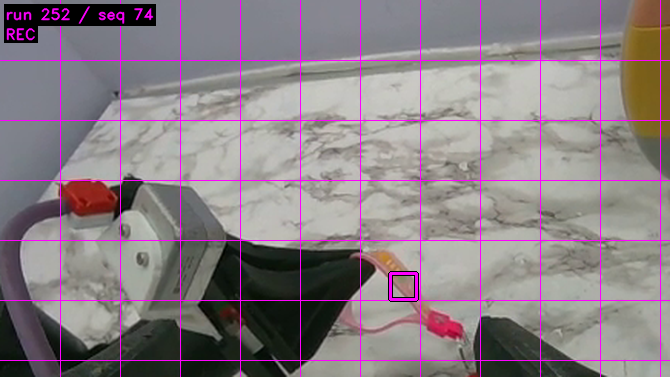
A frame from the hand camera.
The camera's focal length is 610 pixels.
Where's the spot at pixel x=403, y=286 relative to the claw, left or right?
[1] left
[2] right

2

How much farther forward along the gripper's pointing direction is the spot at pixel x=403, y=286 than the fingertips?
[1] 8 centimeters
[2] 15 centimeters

2

